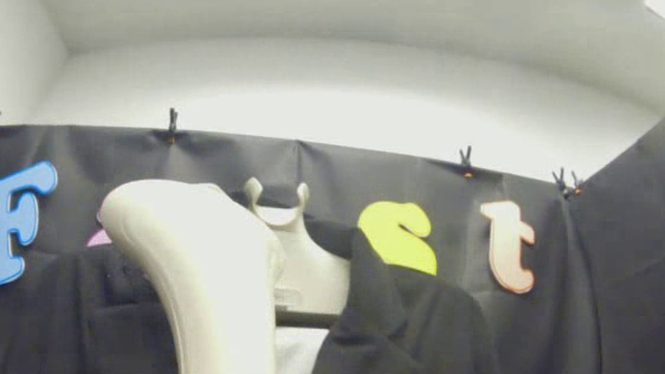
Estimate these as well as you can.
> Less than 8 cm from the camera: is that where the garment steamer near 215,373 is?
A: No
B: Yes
A
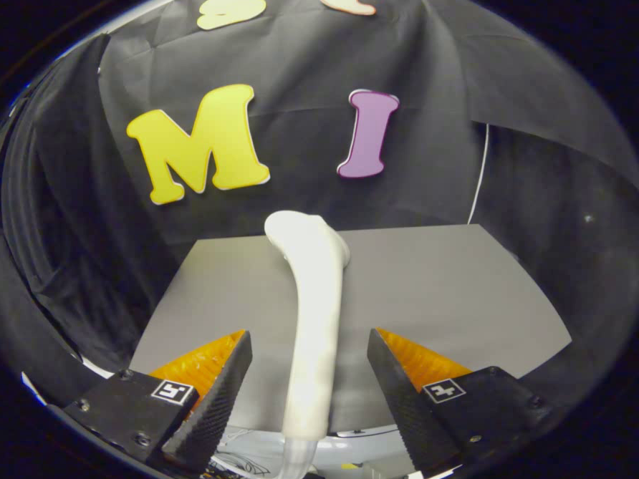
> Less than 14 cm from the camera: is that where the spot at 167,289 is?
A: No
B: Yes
A
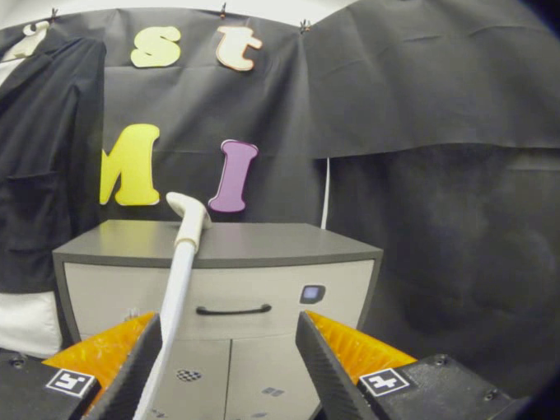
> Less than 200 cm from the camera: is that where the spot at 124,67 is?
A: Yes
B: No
A
